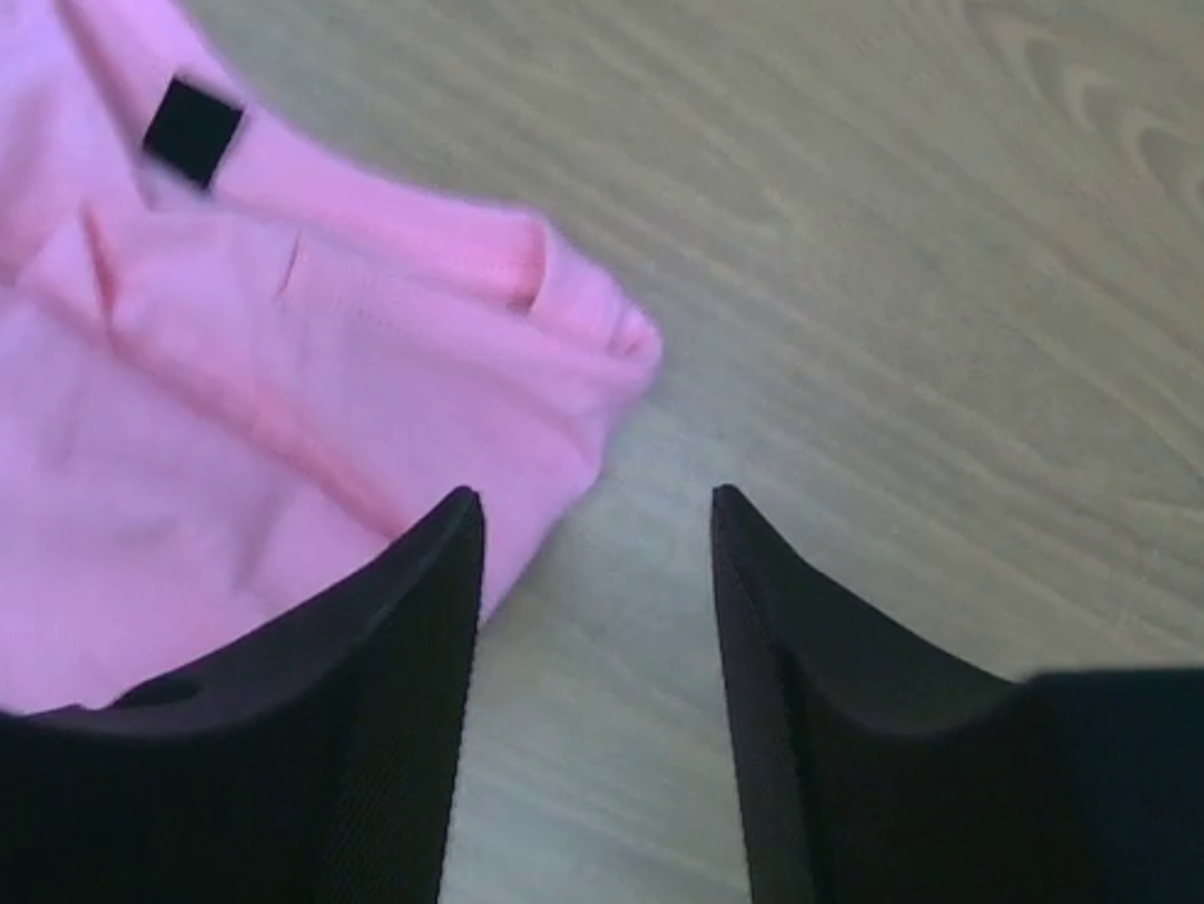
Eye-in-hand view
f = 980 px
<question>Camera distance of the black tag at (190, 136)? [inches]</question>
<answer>Approximately 8.2 inches.</answer>
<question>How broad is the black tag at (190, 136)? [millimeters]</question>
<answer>Maybe 16 millimeters.</answer>
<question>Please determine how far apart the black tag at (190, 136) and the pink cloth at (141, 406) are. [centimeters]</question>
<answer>Roughly 6.0 centimeters.</answer>
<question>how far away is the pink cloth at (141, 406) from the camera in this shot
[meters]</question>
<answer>The depth is 0.193 meters.</answer>
